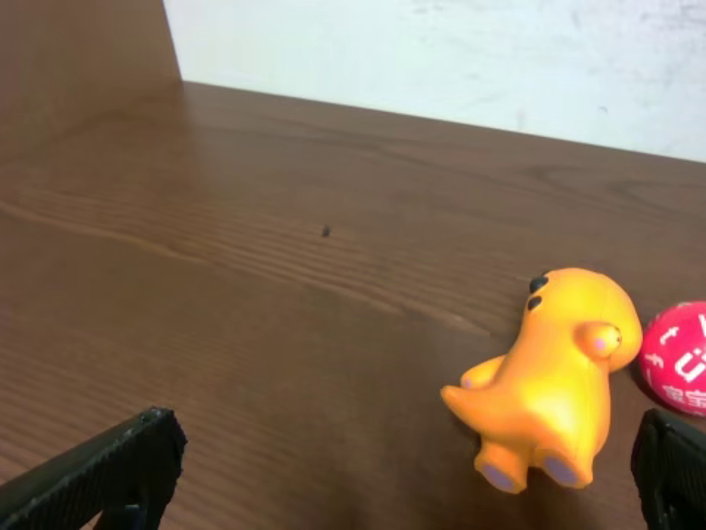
Q: Tell which is farther away: the red ball near (703,358) or pixel (133,239).
A: I'd go with pixel (133,239).
Q: Tell which is farther away: the dinosaur near (550,374) or pixel (555,240).
A: I'd go with pixel (555,240).
Q: Tell which is farther away: pixel (33,39) or pixel (322,430).
A: I'd go with pixel (33,39).
Q: Tell which is farther away: pixel (27,236) or pixel (572,92).
A: I'd go with pixel (572,92).
Q: Is pixel (374,343) less than 160 mm from the camera? Answer yes or no.
A: no
Q: Tell me how far it is between the red ball near (703,358) and pixel (27,236).
A: Close to 493 mm.
Q: Based on this photo, what's the distance between pixel (374,343) and the dinosaur near (550,374)?
A: Roughly 128 mm in a straight line.
